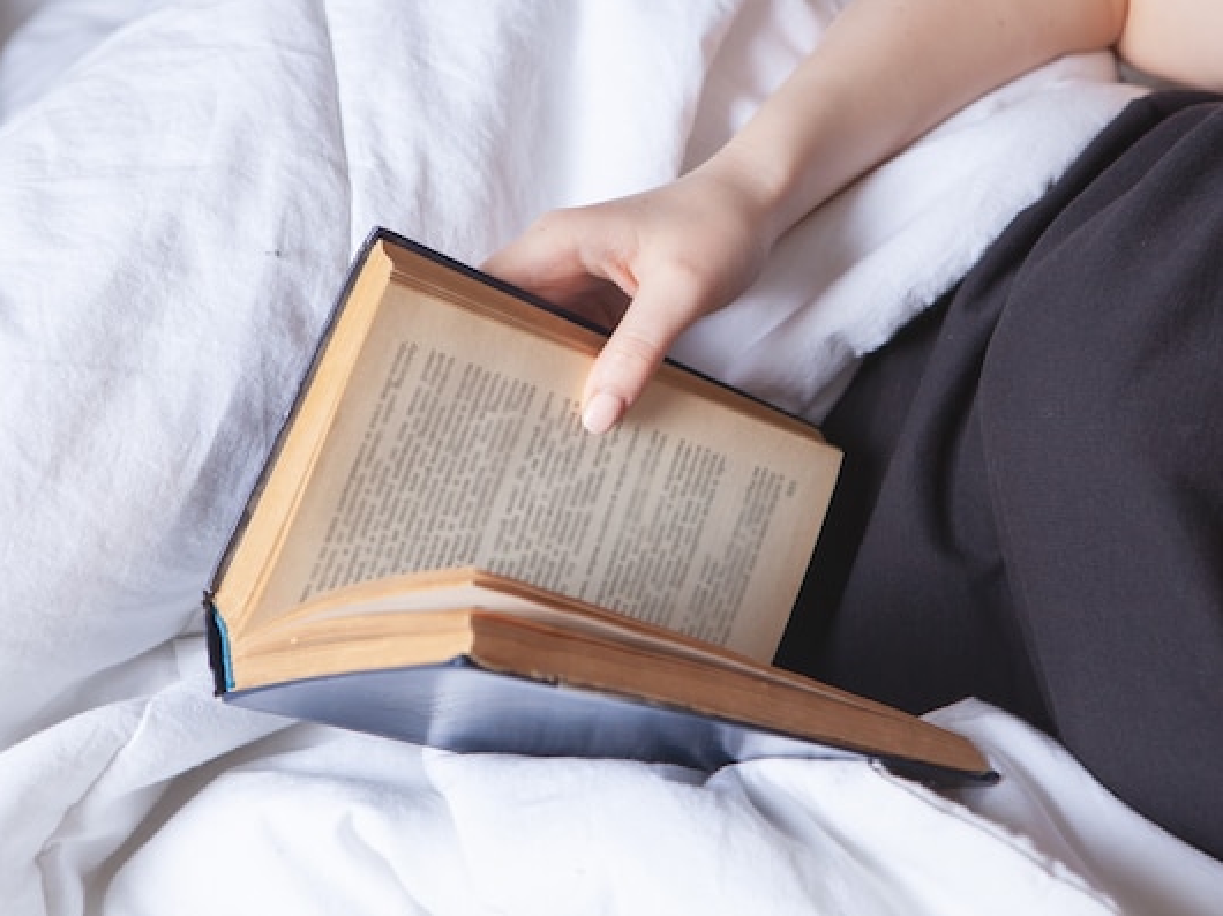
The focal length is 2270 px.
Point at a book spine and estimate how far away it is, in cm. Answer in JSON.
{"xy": [218, 644], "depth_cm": 81.4}
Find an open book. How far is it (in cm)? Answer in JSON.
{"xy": [531, 550], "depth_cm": 84.7}
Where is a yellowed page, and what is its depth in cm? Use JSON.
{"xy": [550, 485], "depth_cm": 84.5}
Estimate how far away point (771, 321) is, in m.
0.936
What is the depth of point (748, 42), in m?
1.009
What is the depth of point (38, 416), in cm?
83.7
